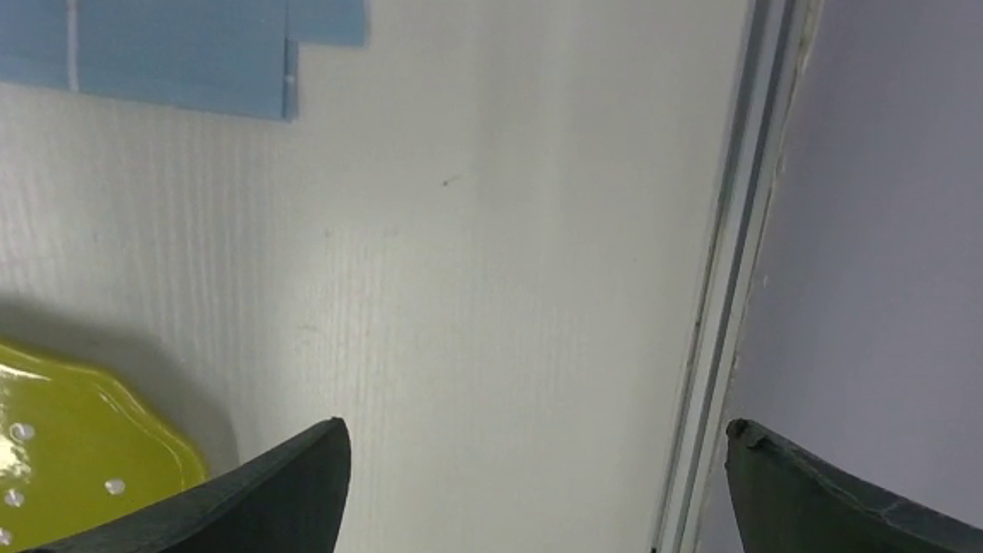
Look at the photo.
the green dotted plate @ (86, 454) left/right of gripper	left
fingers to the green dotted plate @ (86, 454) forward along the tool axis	7.1 cm
